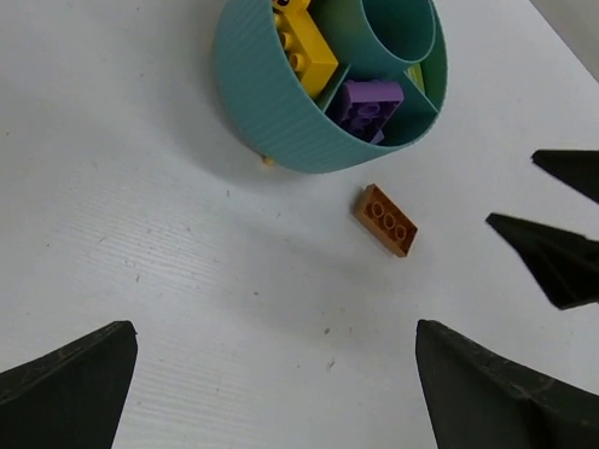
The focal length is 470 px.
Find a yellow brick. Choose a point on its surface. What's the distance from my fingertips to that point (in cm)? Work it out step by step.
Where the fingertips would meet: pixel (272, 331), depth ≈ 14.9 cm
Yellow brick: pixel (313, 60), depth ≈ 25.3 cm
Forward = object depth - fingertip depth = 25.3 - 14.9 = 10.4 cm
Right of the fingertips ≈ 1.8 cm
Down from the fingertips ≈ -13.4 cm
Distance = sqrt(forward^2 + right^2 + down^2) = sqrt(10.4^2 + 1.8^2 + (-13.4)^2) = 17.1 cm
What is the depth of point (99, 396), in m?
0.124
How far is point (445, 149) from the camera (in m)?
0.475
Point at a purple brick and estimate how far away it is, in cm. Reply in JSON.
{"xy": [364, 106], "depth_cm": 27.4}
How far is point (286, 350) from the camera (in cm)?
35.3
